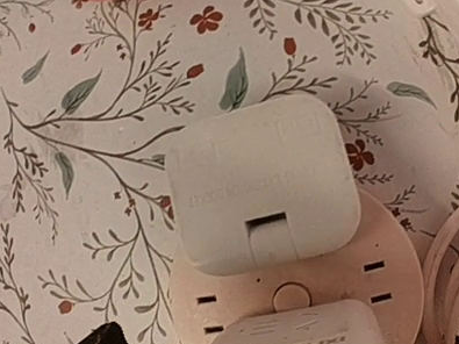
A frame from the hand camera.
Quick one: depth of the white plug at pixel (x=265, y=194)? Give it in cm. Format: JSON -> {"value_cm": 13.1}
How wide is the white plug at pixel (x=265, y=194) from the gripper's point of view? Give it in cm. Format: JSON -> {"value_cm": 6.1}
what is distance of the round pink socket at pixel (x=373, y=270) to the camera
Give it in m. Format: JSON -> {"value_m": 0.141}
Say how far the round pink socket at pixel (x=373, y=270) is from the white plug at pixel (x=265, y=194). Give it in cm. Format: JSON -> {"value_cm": 5.0}
